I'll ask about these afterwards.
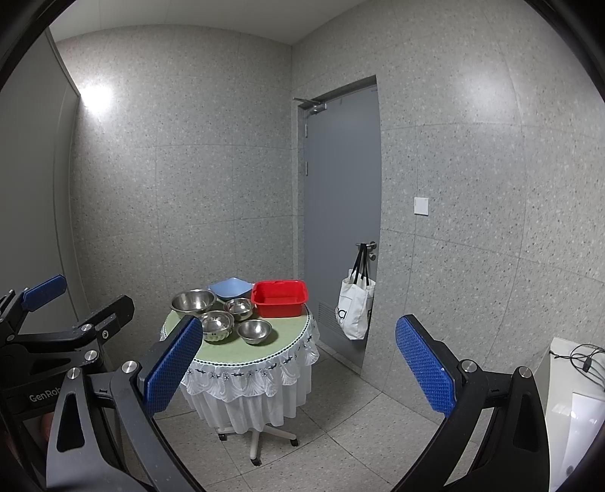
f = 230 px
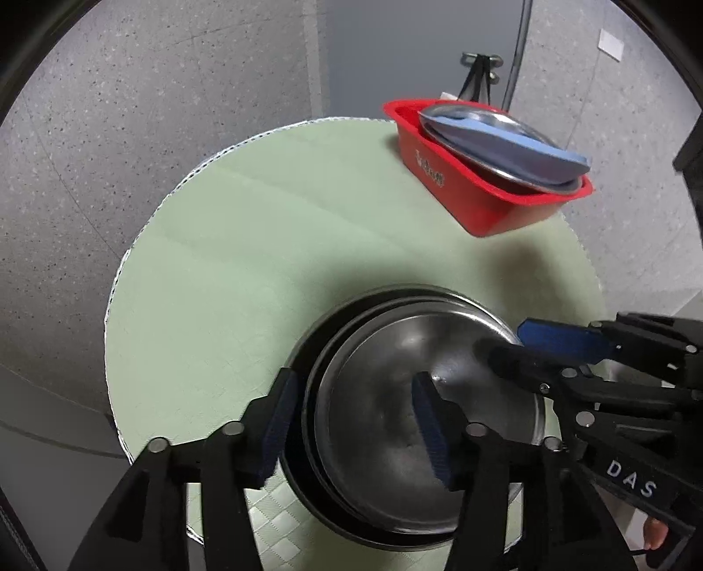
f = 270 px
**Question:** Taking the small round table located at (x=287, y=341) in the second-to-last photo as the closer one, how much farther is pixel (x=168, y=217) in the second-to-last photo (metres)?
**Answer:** 0.75

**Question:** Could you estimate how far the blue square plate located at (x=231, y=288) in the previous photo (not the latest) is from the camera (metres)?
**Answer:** 1.13

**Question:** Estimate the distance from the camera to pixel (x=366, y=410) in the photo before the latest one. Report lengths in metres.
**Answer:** 1.27

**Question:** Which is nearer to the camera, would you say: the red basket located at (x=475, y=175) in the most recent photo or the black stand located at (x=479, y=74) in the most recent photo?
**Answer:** red basket

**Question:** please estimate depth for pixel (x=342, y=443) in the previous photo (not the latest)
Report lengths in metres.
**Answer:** 1.02

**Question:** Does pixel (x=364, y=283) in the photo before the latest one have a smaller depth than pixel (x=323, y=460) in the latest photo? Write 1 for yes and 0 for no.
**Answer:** 0

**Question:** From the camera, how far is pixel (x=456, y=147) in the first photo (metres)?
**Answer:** 0.86

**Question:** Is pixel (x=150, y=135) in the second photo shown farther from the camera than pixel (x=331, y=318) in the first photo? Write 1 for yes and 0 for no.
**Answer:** 0

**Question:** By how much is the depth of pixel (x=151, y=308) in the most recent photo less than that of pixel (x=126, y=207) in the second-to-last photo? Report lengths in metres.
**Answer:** 1.03

